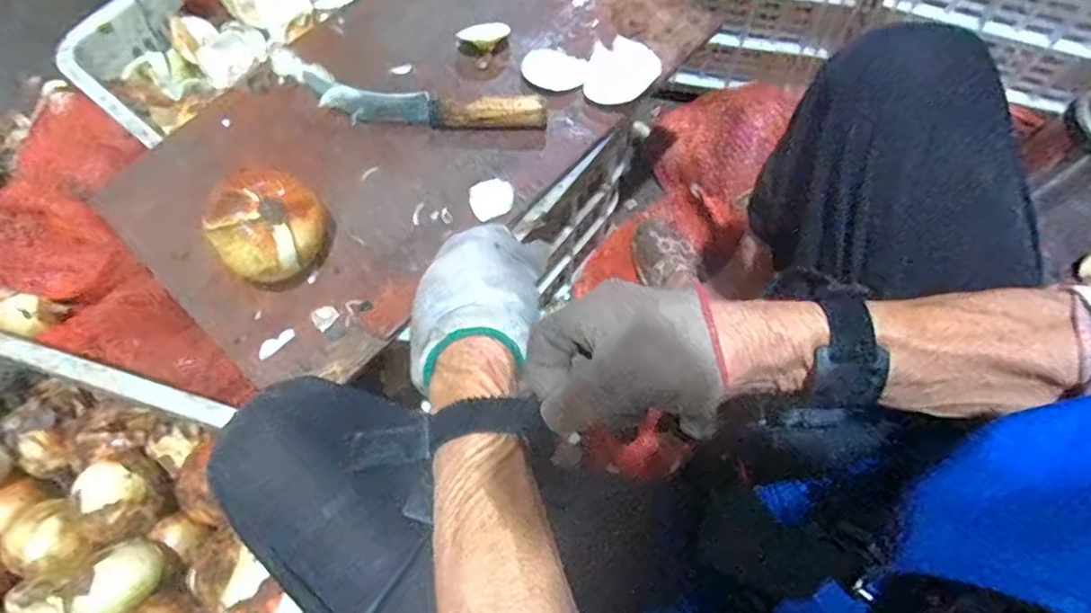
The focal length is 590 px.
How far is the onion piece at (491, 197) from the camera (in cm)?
50.9
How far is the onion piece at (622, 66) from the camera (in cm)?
54.8
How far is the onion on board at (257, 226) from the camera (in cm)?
46.7
